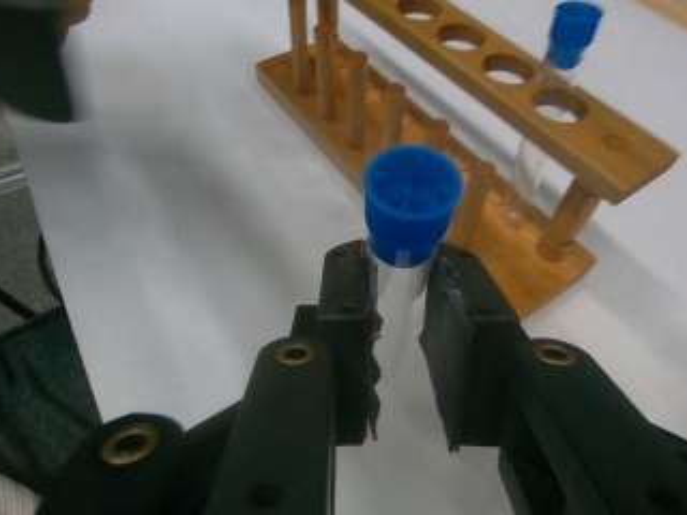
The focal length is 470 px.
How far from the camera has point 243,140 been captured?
30.0 cm

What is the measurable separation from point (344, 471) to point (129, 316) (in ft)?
0.410

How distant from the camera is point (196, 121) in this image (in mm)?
310

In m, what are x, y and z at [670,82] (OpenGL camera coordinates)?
(0.244, 0.131, -0.341)

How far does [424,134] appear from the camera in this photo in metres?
0.282

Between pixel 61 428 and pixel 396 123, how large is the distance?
236mm

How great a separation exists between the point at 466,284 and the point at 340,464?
13.4cm

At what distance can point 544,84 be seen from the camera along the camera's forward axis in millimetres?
189

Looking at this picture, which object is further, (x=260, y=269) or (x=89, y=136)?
(x=89, y=136)

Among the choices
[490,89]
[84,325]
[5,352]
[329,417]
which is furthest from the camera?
[5,352]

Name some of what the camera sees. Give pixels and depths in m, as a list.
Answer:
- blue-capped tube [406, 230]: 0.070 m

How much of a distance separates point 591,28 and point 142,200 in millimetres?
235

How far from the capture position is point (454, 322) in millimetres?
83

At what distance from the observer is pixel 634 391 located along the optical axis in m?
0.209

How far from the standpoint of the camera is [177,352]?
0.216 meters

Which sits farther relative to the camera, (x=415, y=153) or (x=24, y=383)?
(x=24, y=383)

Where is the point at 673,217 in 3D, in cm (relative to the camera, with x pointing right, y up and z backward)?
(19.3, 2.3, -26.8)

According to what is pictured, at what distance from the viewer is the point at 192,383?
8.21 inches
